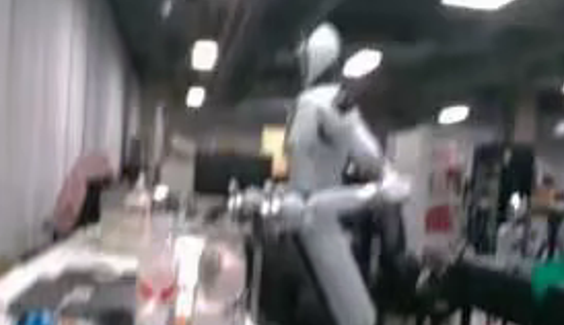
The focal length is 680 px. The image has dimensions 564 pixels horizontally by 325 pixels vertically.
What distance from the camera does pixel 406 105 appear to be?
513.5cm

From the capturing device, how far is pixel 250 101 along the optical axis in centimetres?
483.7

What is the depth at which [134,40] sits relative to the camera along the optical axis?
16.059 feet

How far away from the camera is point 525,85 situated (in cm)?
497.1

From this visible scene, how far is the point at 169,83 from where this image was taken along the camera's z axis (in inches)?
193.20

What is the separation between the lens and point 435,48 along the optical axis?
16.763 feet

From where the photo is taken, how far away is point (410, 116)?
511.7 cm
